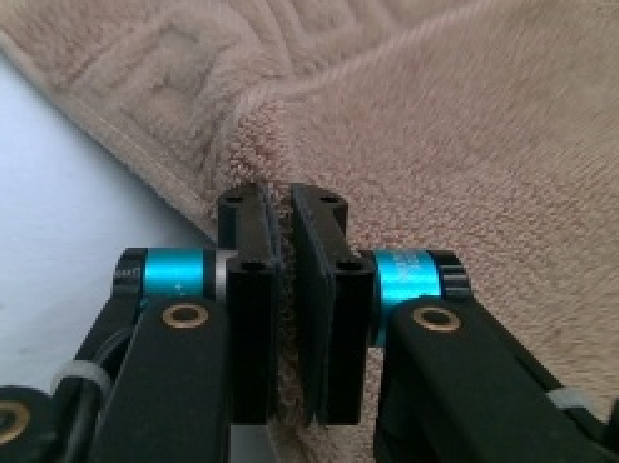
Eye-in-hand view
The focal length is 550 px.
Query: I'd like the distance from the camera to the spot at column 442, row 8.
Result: ~0.178 m
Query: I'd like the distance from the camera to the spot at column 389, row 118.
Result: ~0.146 m
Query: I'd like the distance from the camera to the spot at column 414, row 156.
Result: ~0.139 m
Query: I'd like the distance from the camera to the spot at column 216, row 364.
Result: ~0.062 m
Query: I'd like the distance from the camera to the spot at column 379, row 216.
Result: ~0.124 m
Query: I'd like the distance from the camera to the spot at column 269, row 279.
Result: ~0.078 m
